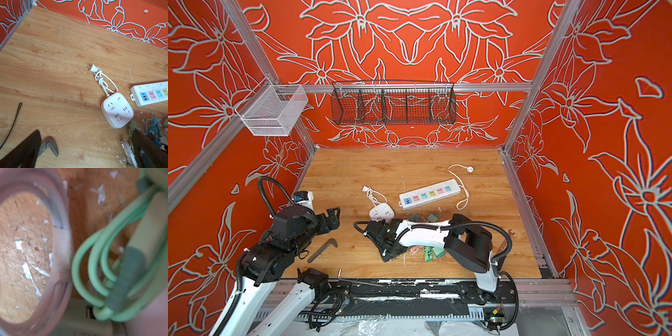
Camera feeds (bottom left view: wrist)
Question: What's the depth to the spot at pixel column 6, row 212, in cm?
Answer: approximately 8.2 centimeters

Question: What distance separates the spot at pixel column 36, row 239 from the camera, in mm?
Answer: approximately 86 millimeters

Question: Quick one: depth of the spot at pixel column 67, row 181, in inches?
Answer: approximately 3.1 inches

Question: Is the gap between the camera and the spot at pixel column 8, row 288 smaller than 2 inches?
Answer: nope

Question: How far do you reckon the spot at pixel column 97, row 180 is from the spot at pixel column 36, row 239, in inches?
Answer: approximately 1.8 inches

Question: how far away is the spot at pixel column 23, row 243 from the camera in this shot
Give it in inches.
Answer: approximately 3.4 inches

